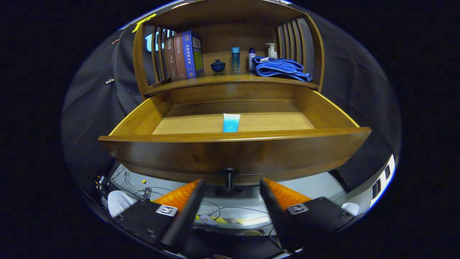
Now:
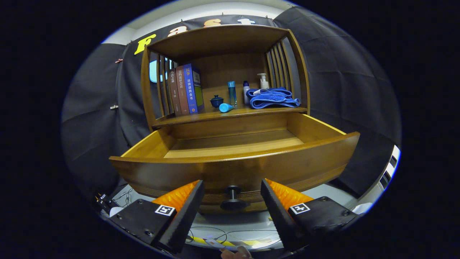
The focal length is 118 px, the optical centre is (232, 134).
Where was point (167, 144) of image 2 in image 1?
[161, 111]
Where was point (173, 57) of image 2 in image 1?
[171, 27]
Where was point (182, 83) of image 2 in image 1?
[179, 48]
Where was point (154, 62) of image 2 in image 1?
[150, 34]
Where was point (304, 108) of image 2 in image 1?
[316, 84]
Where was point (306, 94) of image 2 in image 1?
[319, 71]
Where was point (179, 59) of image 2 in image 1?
[178, 29]
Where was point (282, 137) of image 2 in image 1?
[287, 110]
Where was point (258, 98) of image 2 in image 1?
[265, 65]
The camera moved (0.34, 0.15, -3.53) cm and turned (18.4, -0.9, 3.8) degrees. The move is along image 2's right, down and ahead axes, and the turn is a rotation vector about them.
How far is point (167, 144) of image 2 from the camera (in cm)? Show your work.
Match in image 1: (161, 111)
Lens distortion: too large to triangulate
Depth by eye ≈ 39.9 cm
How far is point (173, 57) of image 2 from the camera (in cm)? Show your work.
Match in image 1: (171, 27)
Lens distortion: too large to triangulate
Depth by eye ≈ 43.1 cm
